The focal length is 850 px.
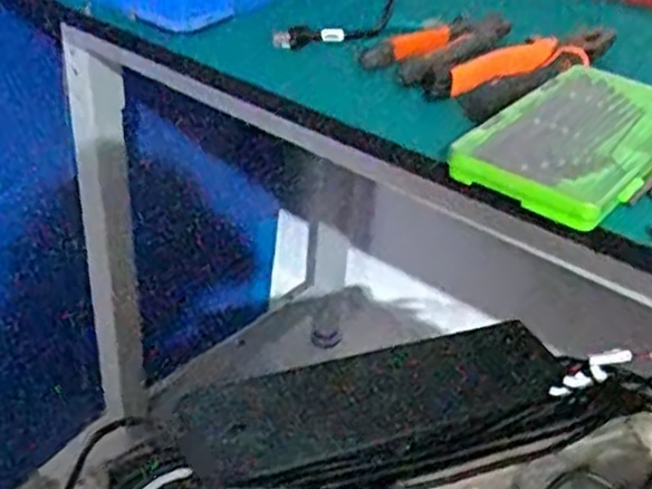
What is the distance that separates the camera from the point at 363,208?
4.679 feet

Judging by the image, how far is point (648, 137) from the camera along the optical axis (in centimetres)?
54.4

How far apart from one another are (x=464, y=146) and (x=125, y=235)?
1.960 feet

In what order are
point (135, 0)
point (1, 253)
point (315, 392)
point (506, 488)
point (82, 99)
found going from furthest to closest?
point (1, 253), point (82, 99), point (135, 0), point (315, 392), point (506, 488)

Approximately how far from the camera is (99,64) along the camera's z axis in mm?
803

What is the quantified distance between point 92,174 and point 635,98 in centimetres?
57.6

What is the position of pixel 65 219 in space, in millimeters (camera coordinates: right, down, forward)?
(-293, -28, 954)

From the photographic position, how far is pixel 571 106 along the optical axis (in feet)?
1.845

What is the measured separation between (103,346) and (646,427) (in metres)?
0.751

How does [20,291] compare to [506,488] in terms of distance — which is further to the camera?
[20,291]

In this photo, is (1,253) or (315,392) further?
(1,253)

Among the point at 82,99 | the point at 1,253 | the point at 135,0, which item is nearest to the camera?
the point at 135,0

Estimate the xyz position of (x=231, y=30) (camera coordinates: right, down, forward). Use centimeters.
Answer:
(-8.0, -18.1, 71.9)

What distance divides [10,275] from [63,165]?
0.550 ft

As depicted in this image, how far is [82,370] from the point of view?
1109mm

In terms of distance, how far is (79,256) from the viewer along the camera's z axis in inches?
39.39

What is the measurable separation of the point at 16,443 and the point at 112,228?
346mm

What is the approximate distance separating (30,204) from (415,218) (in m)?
0.703

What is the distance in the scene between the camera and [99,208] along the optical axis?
961mm

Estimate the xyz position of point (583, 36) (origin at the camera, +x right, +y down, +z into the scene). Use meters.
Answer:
(0.205, -0.166, 0.675)

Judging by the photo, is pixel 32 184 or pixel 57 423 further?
pixel 57 423

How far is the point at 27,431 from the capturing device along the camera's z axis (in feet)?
3.651

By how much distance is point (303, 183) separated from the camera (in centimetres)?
139.8
